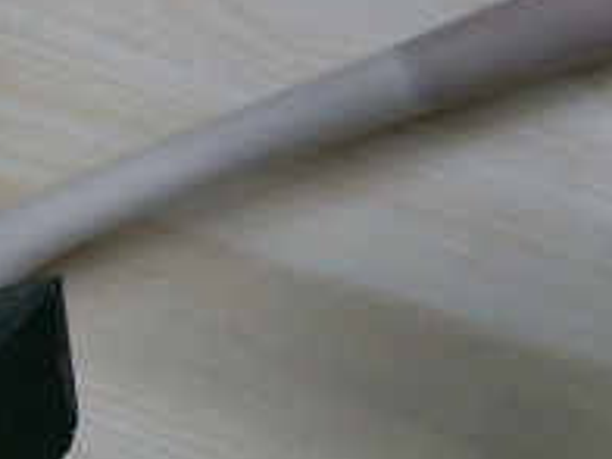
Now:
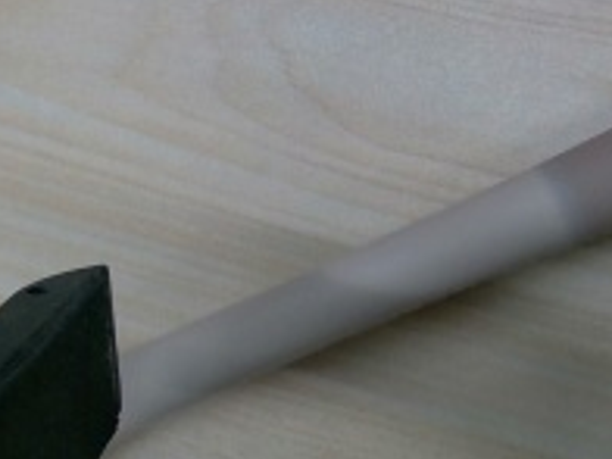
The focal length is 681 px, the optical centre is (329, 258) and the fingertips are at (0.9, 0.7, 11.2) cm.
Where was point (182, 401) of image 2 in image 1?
[85, 241]
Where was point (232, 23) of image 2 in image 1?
out of view
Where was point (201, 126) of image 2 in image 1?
[141, 28]
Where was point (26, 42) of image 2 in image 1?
out of view
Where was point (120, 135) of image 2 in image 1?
[74, 35]
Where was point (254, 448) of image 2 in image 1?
[157, 288]
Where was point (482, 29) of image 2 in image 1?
out of view
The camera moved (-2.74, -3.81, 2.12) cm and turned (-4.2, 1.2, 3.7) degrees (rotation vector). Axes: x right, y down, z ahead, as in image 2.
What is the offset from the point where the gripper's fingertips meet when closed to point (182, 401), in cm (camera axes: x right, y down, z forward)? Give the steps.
In image 1: (85, 241)
Lens distortion: small
Without the rotation = (85, 241) rotated by (4.2, -1.2, -3.7) degrees = (66, 207)
Disparity in y = 207 - 401 = -194 px
Pixels from centre = 207 - 258 = -51 px
Depth = (focal length * move down - pixels from centre * move ahead) / disparity = (681 * (-3.81) - (-51) * 2.12) / (-194) = (-2594.61 - (-108.12)) / (-194) = -2486.49 / (-194) = 12.8 cm
Right of the camera = (x - centre x) * depth / focal length = (182 - 329) * 12.8 / 681 = -2.8 cm
Down from the camera = (y - centre y) * depth / focal length = (401 - 258) * 12.8 / 681 = 2.7 cm
Offset = (right, down, depth) - fingertips = (-2.8, 2.7, 12.8) - (0.9, 0.7, 11.2) = (-3.7, 2.0, 1.6) cm
Between the fingers? no
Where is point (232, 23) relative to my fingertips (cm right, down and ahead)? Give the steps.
In image 1: out of view, so can't triangulate
Depth by eye: about 14.1 cm
Right of the camera = (x - centre x) * depth / focal length = (232 - 329) * 14.1 / 681 = -2.0 cm
Down from the camera = (y - centre y) * depth / focal length = (23 - 258) * 14.1 / 681 = -4.9 cm
Offset = (right, down, depth) - fingertips = (-2.0, -4.9, 14.1) - (0.9, 0.7, 11.2) = (-2.9, -5.6, 2.9) cm
Between the fingers? no
